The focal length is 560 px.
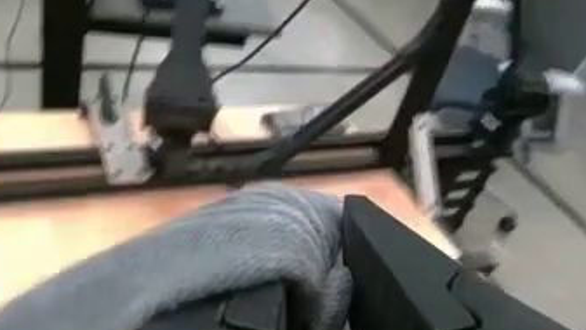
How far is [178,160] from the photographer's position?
0.729 metres

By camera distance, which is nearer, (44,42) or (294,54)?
(44,42)

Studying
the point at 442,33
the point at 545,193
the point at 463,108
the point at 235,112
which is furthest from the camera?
the point at 545,193

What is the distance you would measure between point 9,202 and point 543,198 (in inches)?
104.17

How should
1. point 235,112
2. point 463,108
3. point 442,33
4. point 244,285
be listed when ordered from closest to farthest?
point 244,285 → point 442,33 → point 235,112 → point 463,108

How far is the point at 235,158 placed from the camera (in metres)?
0.795

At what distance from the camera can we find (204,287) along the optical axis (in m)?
0.070

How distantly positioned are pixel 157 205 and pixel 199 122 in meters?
0.122

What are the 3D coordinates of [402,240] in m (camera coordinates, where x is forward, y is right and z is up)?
(0.087, 0.016, -0.011)

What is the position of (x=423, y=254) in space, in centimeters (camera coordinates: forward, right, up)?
(8.2, 1.8, -1.2)

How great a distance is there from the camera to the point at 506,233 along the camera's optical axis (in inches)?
97.81

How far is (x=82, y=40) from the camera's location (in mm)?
975

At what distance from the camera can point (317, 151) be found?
0.875 meters

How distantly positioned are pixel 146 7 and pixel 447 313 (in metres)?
1.003

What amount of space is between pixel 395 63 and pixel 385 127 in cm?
17.9

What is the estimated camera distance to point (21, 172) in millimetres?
673

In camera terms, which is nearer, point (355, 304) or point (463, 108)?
point (355, 304)

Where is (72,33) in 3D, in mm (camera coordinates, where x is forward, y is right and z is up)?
(961, -393, 233)

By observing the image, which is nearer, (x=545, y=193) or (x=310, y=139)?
(x=310, y=139)

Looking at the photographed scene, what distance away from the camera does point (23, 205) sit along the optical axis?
64.0 centimetres

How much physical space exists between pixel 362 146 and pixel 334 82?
7.182 ft

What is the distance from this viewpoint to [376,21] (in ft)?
13.129

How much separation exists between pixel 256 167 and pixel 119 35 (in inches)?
15.65
